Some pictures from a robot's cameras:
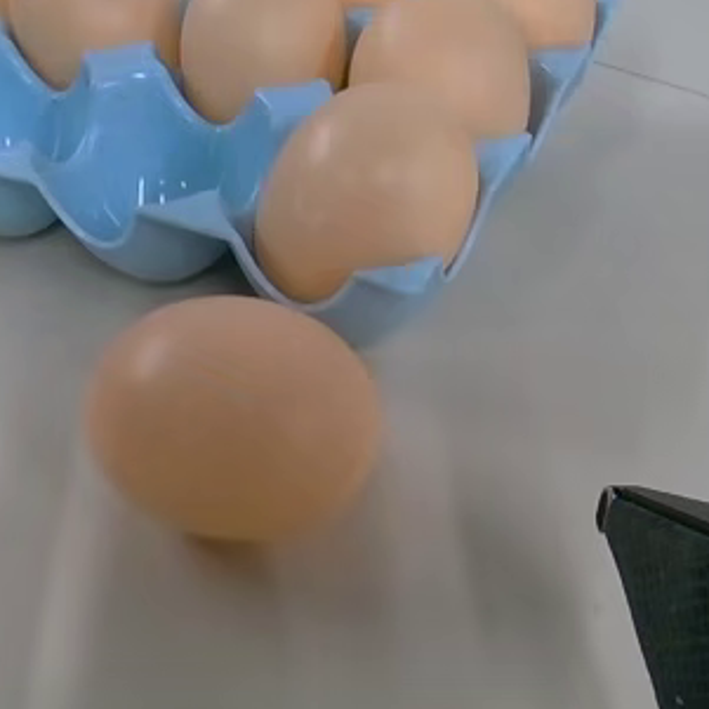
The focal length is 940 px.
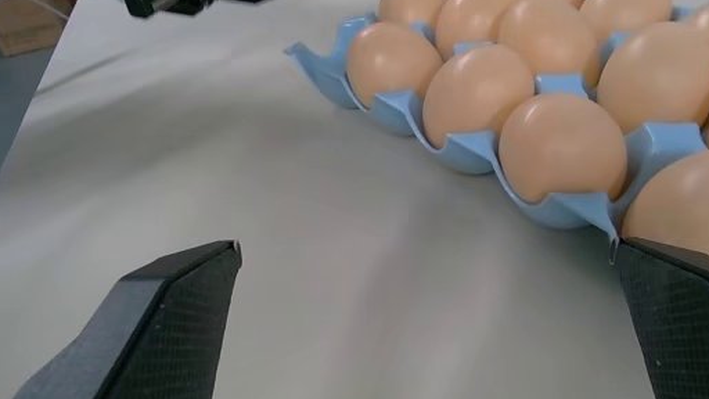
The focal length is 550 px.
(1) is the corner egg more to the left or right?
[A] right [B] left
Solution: [A] right
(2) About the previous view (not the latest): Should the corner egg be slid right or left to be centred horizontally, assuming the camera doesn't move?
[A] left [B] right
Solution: [B] right
